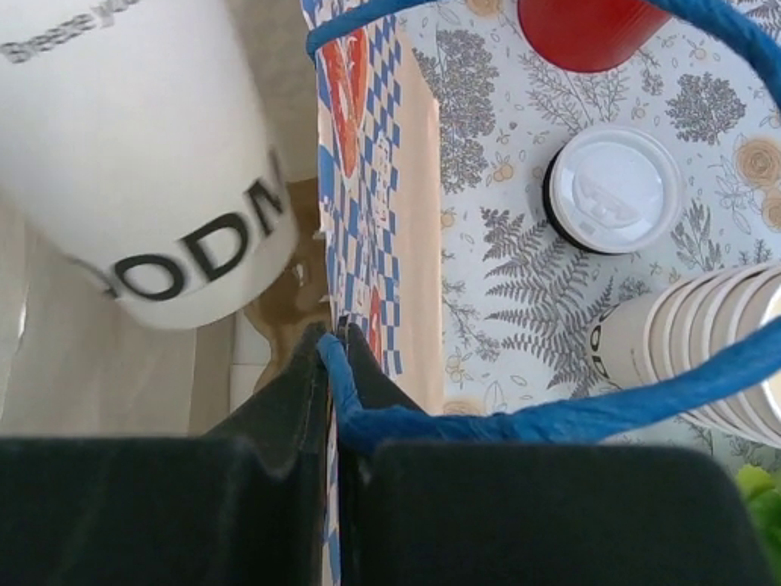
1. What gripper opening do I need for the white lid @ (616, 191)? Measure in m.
Approximately 0.093 m.
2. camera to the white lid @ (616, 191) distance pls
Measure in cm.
Estimated at 42.1 cm.
